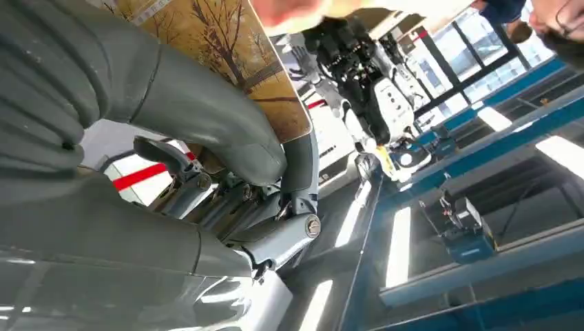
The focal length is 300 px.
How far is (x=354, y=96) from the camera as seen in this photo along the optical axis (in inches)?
74.93

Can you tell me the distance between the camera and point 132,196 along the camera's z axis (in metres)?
3.055

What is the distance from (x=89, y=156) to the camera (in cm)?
274.7

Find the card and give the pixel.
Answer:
[228,61]
